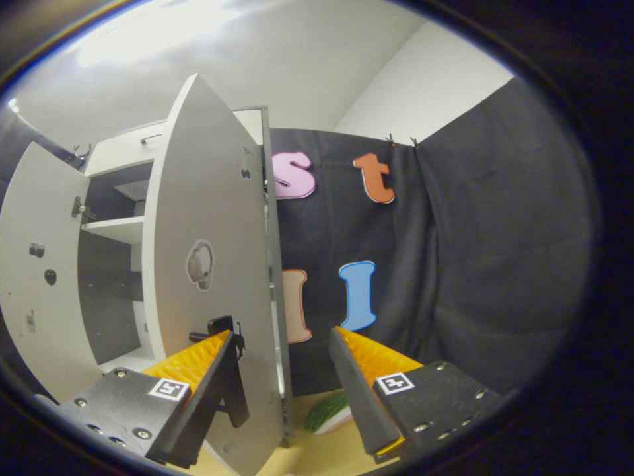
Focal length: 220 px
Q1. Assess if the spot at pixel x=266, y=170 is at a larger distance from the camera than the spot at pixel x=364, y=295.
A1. no

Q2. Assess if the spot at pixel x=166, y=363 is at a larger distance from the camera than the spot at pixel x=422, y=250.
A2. no

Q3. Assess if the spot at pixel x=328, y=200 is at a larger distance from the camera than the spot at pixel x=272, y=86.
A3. no

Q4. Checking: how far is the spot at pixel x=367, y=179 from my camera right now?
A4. The image puts the spot at pixel x=367, y=179 at a depth of 96.7 cm.

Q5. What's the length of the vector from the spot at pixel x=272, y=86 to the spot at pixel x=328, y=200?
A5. Going straight from the spot at pixel x=272, y=86 to the spot at pixel x=328, y=200 covers 172.0 cm.

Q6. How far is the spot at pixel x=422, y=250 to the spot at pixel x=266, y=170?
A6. The Euclidean distance from the spot at pixel x=422, y=250 to the spot at pixel x=266, y=170 measures 88.0 cm.

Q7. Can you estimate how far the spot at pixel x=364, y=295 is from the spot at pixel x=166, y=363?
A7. Taking depth into account, the spot at pixel x=166, y=363 and the spot at pixel x=364, y=295 are 84.8 cm apart.

